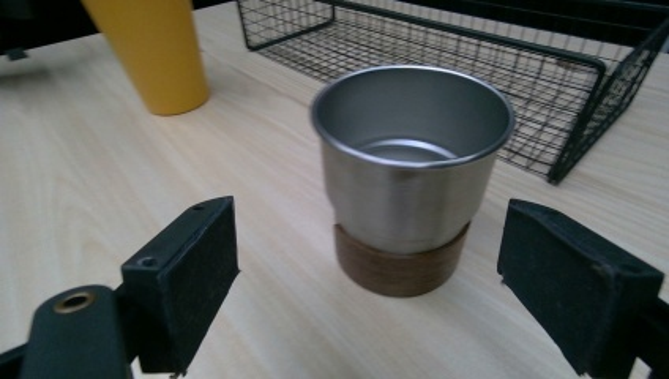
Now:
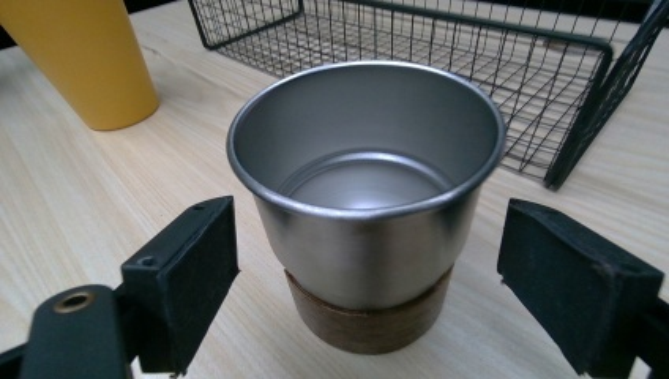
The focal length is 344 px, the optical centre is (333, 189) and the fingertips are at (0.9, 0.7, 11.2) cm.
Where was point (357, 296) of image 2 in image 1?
[393, 237]
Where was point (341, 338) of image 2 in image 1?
[377, 281]
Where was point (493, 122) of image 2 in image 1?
[505, 111]
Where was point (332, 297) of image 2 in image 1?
[374, 239]
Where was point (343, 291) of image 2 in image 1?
[383, 232]
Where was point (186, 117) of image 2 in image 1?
[234, 108]
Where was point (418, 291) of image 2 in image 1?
[440, 242]
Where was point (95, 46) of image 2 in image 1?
[166, 41]
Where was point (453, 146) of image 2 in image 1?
[473, 132]
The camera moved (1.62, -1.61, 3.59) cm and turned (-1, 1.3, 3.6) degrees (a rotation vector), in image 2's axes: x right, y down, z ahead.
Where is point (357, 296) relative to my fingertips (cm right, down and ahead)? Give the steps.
In image 1: (393, 237)
Lens distortion: small
With the camera's turn undone = (393, 237) rotated by (1, -1.3, -3.6) degrees = (388, 227)
Disparity in y = 227 - 296 = -69 px
Pixels from centre = 227 - 189 = 38 px
Depth = (focal length × move down - pixels from centre × move ahead) / disparity = (344 × (-1.61) - 38 × 3.59) / (-69) = (-553.84 - 136.42) / (-69) = -690.26 / (-69) = 10.0 cm
Right of the camera = (x - centre x) × depth / focal length = (357 - 333) × 10.0 / 344 = 0.7 cm
Down from the camera = (y - centre y) × depth / focal length = (296 - 189) × 10.0 / 344 = 3.1 cm
From the fingertips = (right, down, depth) - fingertips = (0.7, 3.1, 10.0) - (0.9, 0.7, 11.2) = (-0.2, 2.4, -1.2) cm
Is that point where the fingertips would close? no
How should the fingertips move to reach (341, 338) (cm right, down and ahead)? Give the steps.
In image 1: (377, 281)
Lens distortion: small
With the camera's turn undone = (377, 281) rotated by (1, -1.3, -3.6) degrees = (374, 272)
Disparity in y = 272 - 338 = -66 px
Pixels from centre = 272 - 189 = 83 px
Depth = (focal length × move down - pixels from centre × move ahead) / disparity = (344 × (-1.61) - 83 × 3.59) / (-66) = (-553.84 - 297.97) / (-66) = -851.81 / (-66) = 12.9 cm
Right of the camera = (x - centre x) × depth / focal length = (341 - 333) × 12.9 / 344 = 0.3 cm
Down from the camera = (y - centre y) × depth / focal length = (338 - 189) × 12.9 / 344 = 5.6 cm
From the fingertips = (right, down, depth) - fingertips = (0.3, 5.6, 12.9) - (0.9, 0.7, 11.2) = (-0.6, 4.9, 1.7) cm
Is that point where the fingertips would close? no
